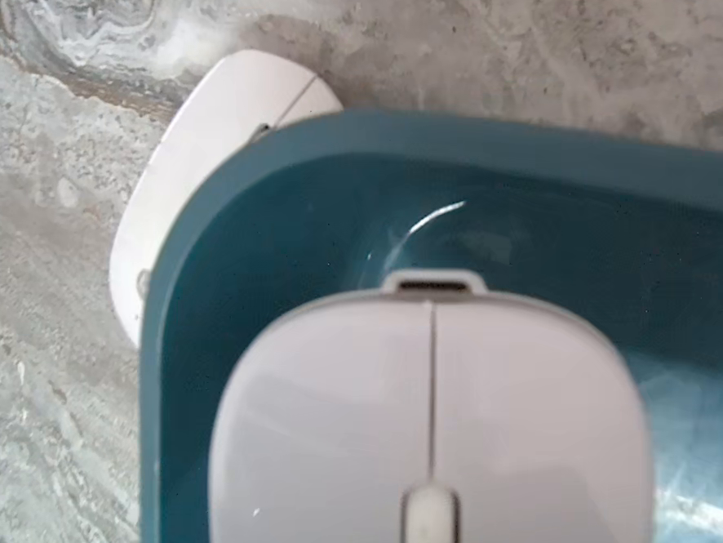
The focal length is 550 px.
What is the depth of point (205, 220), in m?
0.091
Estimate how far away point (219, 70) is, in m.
0.132
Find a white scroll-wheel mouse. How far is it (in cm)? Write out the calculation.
Pixel: (432, 493)
Edge pixels: (210, 514), (651, 514)
Size in the image = 651 - 210 = 441 px
True size ≈ 5.2 cm
Distance from the camera = focal length * true size / size in the image = 550 * 5.2 / 441 = 6.5 cm
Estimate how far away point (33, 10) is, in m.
0.183
